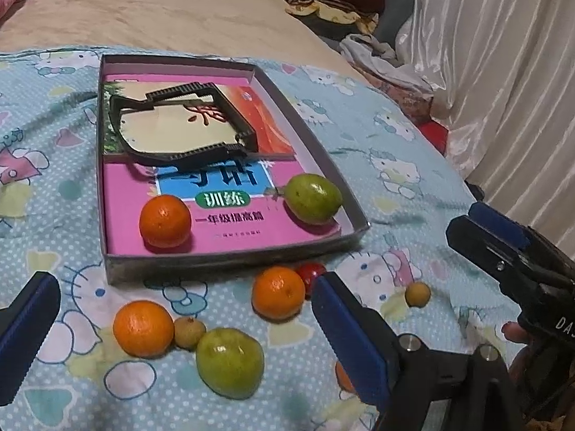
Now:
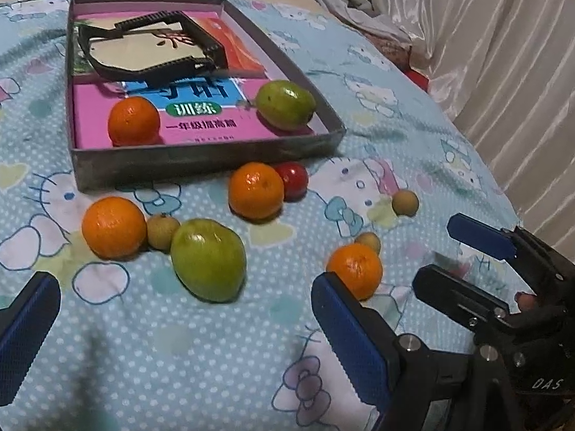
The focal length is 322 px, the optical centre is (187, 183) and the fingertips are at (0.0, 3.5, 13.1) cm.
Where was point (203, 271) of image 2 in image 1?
[225, 377]
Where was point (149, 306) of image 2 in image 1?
[173, 400]
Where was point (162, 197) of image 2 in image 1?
[189, 296]
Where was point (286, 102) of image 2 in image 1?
[314, 200]
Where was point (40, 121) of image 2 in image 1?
[70, 205]
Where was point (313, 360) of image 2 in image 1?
out of view
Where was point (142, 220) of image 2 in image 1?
[171, 323]
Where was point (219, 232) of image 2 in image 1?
[242, 344]
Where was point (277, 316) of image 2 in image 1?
[286, 413]
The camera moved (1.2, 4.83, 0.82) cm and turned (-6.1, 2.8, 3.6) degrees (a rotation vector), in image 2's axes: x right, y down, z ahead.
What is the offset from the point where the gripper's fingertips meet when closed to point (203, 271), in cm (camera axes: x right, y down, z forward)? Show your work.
In image 1: (225, 377)
Lens distortion: too large to triangulate
Depth ≈ 16.7 cm
Right of the camera = (x - centre x) · depth / focal length = (203 - 187) · 16.7 / 322 = 0.8 cm
Down from the camera = (y - centre y) · depth / focal length = (271 - 183) · 16.7 / 322 = 4.6 cm
From the fingertips = (right, down, depth) - fingertips = (0.8, 4.6, 16.7) - (0.0, 3.5, 13.1) = (0.8, 1.1, 3.6) cm
Would the fingertips close on that exact spot? no
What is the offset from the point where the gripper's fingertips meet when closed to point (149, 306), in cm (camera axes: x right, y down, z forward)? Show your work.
In image 1: (173, 400)
Lens distortion: too large to triangulate
Depth ≈ 16.7 cm
Right of the camera ≈ -2.1 cm
Down from the camera ≈ 6.7 cm
From the fingertips = (right, down, depth) - fingertips = (-2.1, 6.7, 16.7) - (0.0, 3.5, 13.1) = (-2.1, 3.2, 3.6) cm
Would the fingertips close on that exact spot? no
